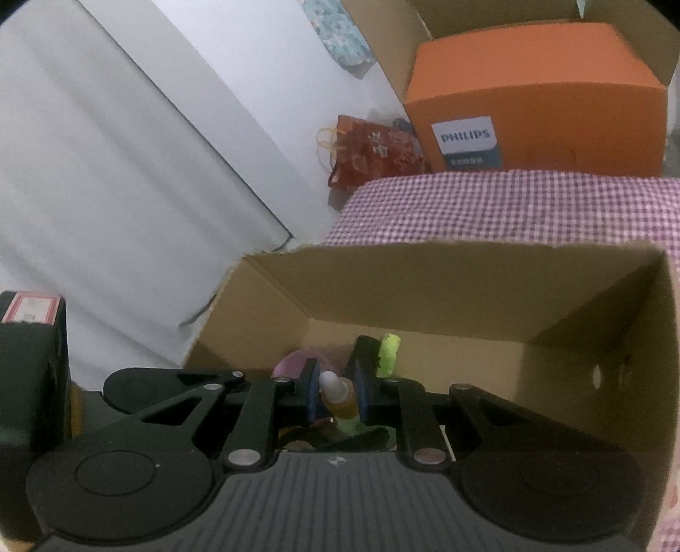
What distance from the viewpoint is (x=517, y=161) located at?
402 mm

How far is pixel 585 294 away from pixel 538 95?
331 millimetres

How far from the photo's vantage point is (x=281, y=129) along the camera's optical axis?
0.836 metres

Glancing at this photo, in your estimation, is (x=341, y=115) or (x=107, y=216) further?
(x=341, y=115)

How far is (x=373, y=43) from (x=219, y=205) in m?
0.854

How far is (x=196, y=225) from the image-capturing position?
39.92 inches

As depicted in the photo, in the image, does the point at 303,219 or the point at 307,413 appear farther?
the point at 303,219

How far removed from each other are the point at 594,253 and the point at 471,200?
21.6 centimetres

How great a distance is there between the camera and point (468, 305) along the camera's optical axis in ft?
0.641

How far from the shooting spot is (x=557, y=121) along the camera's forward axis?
310 mm

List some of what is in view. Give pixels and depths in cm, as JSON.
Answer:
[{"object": "small dropper bottle", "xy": [338, 401], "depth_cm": 12.6}, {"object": "red pouch", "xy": [374, 153], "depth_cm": 84.0}, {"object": "pink checked cloth", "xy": [510, 208], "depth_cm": 27.5}, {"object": "open cardboard box", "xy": [467, 289], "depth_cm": 18.1}]

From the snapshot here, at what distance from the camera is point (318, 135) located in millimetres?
938

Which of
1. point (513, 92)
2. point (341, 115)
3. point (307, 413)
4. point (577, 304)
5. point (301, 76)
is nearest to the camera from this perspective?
point (307, 413)

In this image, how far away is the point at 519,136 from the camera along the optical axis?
0.363m

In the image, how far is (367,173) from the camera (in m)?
0.837

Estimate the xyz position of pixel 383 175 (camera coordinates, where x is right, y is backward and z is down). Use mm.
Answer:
(126, -844, -320)

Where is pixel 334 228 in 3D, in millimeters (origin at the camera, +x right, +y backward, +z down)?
(-5, -408, -79)

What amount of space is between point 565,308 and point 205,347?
0.842 feet
